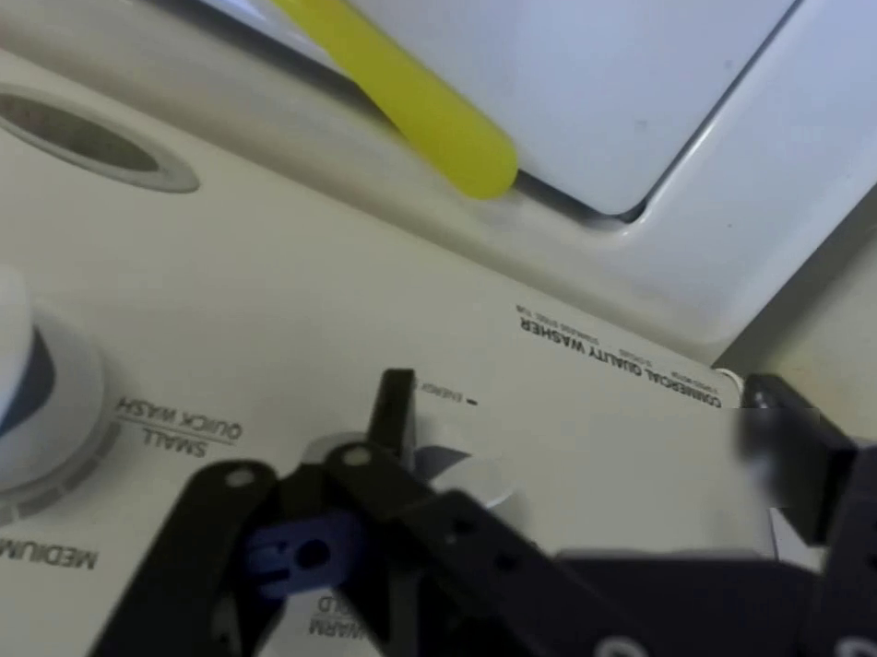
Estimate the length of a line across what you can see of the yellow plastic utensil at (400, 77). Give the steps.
True span ≈ 1.7 cm
Edges: (376, 104), (416, 61)
Apparent span = √((416 − 376)² + (104 − 61)²) = 59 px
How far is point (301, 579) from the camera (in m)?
0.116
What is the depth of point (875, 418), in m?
0.313
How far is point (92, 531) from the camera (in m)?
0.128
